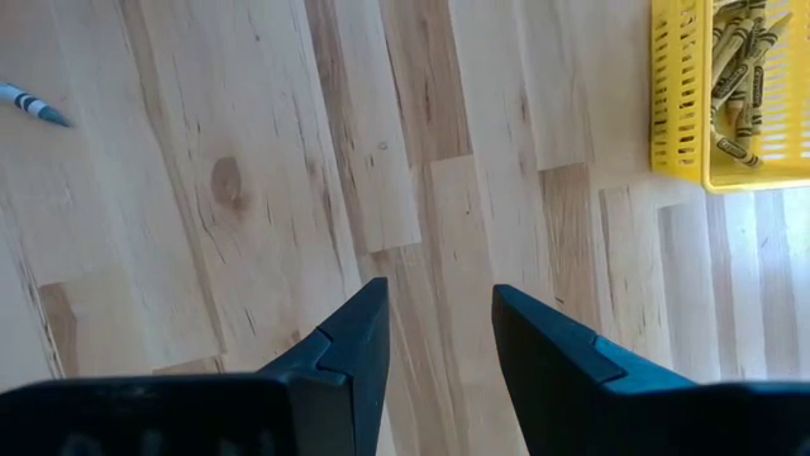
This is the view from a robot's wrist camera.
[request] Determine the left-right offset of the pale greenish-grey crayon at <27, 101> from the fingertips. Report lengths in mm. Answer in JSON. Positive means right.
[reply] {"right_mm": -215}
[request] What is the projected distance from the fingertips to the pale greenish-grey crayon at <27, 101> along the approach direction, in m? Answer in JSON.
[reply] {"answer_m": 0.129}
